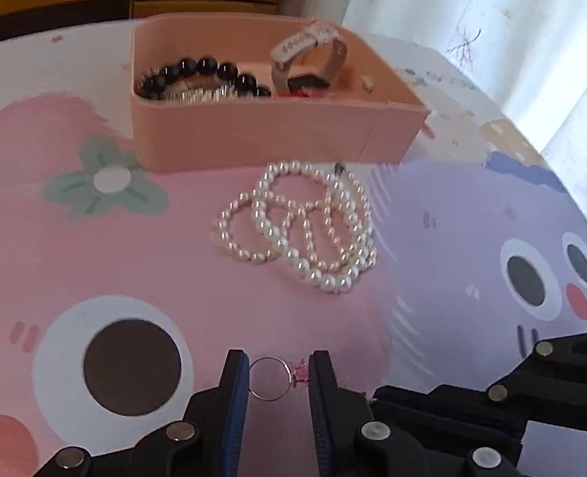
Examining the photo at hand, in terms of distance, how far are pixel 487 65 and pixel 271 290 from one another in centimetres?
44.1

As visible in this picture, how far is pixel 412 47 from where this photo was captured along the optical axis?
446 mm

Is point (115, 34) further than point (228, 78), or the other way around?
point (115, 34)

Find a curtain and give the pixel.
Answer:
[559, 34]

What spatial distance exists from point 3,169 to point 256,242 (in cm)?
16.4

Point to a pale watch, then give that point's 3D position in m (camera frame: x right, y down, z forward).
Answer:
[314,58], at (0.019, -0.161, 0.301)

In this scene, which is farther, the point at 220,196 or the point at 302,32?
the point at 302,32

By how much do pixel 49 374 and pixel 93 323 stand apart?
0.100 ft

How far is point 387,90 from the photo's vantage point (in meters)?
0.25

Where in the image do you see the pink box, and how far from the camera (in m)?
[266,136], 0.199 m

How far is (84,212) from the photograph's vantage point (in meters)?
0.17

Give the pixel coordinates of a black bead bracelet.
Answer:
(200,70)

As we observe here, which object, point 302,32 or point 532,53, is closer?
point 302,32

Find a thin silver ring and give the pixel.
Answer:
[270, 398]

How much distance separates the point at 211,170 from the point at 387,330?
129mm

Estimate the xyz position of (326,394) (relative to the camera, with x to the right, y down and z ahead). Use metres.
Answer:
(0.009, 0.043, 0.095)

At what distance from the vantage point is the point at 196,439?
0.230 feet

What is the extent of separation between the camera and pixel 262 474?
0.12m

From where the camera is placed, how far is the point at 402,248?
207 mm

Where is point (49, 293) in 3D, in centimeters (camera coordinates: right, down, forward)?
(-11.0, 2.4, 13.9)

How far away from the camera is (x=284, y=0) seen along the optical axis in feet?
2.48

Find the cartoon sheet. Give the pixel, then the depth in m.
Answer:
(50, 256), 0.149 m

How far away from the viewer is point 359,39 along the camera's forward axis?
265 mm
